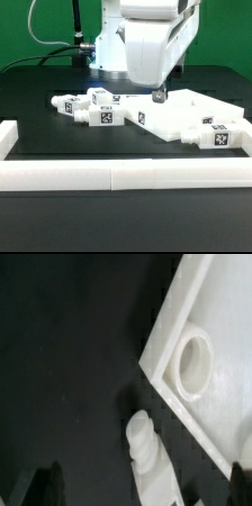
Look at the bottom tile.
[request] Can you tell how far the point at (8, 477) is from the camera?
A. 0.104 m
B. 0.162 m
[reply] B
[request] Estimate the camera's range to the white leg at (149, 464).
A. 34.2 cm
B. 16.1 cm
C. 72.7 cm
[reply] B
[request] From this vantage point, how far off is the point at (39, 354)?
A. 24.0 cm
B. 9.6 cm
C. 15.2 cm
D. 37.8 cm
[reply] C
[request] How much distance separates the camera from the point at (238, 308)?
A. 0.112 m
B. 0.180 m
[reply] B
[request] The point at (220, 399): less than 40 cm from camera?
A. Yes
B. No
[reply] A
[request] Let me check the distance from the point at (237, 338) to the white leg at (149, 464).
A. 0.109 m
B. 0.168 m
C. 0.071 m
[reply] A
